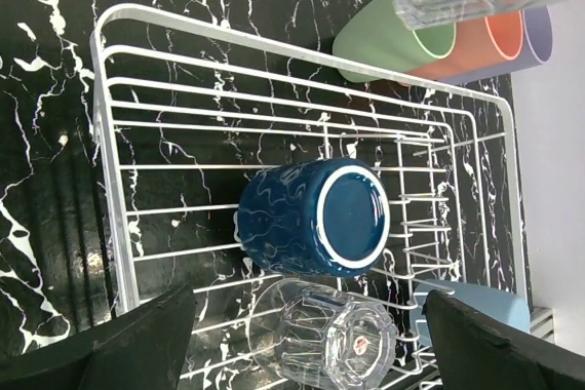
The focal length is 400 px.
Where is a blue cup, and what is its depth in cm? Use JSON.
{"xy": [313, 217], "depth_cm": 25.1}
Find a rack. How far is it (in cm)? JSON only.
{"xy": [193, 124], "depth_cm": 31.6}
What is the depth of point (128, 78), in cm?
28.5
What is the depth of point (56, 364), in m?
0.073
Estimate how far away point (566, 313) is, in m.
0.753
